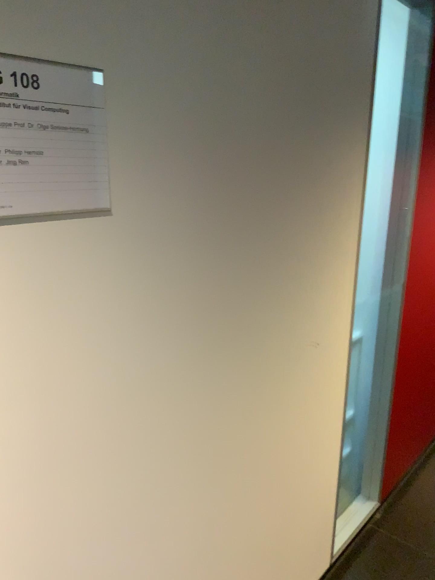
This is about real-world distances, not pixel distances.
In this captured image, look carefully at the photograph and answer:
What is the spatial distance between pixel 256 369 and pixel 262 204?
0.41 meters

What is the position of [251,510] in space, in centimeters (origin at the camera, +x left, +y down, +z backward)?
(-10, 62, -133)

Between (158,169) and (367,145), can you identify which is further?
(367,145)

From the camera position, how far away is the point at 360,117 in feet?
4.42

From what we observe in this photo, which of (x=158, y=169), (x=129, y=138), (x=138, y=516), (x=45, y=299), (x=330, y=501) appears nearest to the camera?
(x=45, y=299)

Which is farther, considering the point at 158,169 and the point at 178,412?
the point at 178,412

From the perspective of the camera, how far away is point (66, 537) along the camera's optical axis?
0.85 metres

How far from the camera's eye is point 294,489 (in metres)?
1.51

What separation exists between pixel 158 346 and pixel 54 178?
0.39 m

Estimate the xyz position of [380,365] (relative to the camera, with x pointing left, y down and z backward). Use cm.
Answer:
(-71, 35, -208)

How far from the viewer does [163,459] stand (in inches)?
40.0

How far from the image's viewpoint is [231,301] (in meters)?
1.10

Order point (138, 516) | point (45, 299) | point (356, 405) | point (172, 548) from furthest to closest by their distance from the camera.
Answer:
point (356, 405) → point (172, 548) → point (138, 516) → point (45, 299)

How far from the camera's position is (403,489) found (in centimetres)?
242

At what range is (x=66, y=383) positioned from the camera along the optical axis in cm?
80

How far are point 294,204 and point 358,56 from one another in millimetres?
461

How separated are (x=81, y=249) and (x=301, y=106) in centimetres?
70

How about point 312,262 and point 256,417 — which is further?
point 312,262

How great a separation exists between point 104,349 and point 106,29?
52 cm

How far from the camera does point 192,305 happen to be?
3.30ft

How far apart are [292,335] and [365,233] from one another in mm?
808

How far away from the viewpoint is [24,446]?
757 mm

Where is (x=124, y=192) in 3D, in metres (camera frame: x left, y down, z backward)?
(0.16, -0.15, -0.82)
